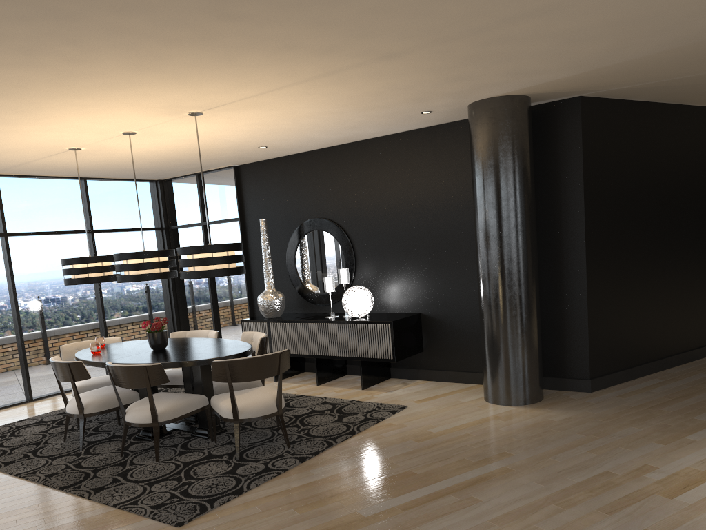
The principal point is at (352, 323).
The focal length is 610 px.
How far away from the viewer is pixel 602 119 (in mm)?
5646

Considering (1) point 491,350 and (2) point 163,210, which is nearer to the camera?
(1) point 491,350

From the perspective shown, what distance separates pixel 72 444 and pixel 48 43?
11.7ft

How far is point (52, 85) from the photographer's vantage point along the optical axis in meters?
3.85

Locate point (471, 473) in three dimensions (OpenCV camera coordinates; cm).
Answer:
(80, 101, 409)

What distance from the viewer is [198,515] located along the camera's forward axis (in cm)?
377

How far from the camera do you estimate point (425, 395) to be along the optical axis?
619 centimetres

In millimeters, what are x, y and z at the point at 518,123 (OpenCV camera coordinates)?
(1432, -1727, 5256)

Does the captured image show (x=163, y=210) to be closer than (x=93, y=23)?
No

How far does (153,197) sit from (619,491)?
24.5 ft

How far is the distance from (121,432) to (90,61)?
3445 mm

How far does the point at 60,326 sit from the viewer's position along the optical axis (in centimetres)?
778

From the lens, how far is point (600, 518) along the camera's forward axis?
3322 mm

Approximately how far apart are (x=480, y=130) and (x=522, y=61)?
3.81 feet

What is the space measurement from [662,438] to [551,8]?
120 inches

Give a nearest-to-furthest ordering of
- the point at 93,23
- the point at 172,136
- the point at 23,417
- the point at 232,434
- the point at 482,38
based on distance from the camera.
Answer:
the point at 93,23, the point at 482,38, the point at 232,434, the point at 172,136, the point at 23,417

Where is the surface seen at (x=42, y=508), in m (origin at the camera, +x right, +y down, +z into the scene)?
(-2.09, 1.25, 4.10)

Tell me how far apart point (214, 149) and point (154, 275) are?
1.98 metres

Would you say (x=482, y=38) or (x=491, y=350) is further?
(x=491, y=350)

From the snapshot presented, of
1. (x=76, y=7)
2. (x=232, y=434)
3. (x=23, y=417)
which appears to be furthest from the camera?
(x=23, y=417)

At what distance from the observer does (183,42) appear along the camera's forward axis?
3271 mm

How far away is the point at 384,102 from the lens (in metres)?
5.10

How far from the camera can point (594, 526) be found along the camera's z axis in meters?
3.24
